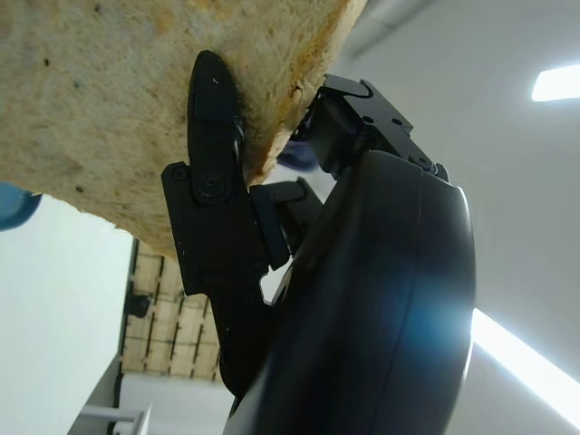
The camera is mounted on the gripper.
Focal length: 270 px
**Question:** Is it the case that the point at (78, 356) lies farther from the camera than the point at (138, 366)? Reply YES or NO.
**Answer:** NO

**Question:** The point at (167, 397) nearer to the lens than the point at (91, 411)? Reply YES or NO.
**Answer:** NO

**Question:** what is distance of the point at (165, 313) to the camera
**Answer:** 319 cm

